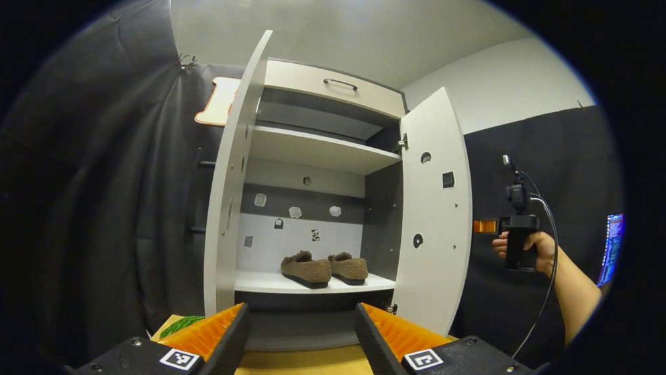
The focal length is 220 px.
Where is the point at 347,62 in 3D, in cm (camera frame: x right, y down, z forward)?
(19.5, -142.7, 182.0)

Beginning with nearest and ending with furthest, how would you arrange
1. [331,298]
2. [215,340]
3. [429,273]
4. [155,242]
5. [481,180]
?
1. [215,340]
2. [429,273]
3. [155,242]
4. [331,298]
5. [481,180]

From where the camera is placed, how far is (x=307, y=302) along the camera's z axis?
709mm

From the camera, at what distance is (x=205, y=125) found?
2.394 ft

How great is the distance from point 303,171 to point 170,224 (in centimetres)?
56.8

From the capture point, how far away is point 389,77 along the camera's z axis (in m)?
1.970

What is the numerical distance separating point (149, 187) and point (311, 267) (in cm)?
66.2

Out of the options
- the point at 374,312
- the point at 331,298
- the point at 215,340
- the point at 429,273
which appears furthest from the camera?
the point at 331,298

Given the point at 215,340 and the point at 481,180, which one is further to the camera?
the point at 481,180

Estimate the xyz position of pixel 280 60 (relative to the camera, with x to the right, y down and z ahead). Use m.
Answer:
(-0.155, -0.499, 0.595)

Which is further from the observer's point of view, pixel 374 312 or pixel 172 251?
pixel 172 251

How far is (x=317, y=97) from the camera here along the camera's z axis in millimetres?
618

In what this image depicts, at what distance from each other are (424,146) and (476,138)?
3.005 feet

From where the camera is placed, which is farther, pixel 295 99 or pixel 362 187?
pixel 362 187

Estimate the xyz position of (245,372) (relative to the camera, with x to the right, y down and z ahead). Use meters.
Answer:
(-0.216, 0.563, 0.329)

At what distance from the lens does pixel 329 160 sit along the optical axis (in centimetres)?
74.3

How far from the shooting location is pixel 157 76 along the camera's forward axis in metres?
0.513

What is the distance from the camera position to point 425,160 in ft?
1.839

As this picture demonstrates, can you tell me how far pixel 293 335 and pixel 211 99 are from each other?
1.065m

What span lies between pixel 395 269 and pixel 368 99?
621 mm

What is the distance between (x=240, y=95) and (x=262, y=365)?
73.4 centimetres

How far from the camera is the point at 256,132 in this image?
0.542m

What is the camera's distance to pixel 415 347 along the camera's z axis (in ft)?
0.238
